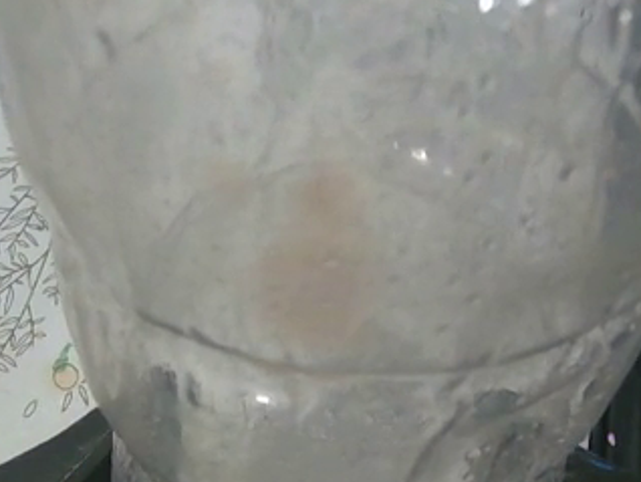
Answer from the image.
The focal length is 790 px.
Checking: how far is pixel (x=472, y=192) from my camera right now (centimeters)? Pixel (x=472, y=192) sits about 5.9 cm away.
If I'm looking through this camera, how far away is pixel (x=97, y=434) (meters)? 0.110 m, roughly.
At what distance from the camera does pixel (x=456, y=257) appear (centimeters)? About 6.1 cm.
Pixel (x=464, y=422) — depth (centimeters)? Estimated at 7.1 cm.
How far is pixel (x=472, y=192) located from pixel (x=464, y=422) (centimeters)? Roughly 2.4 cm in a straight line.
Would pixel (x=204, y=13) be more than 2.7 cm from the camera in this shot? Yes
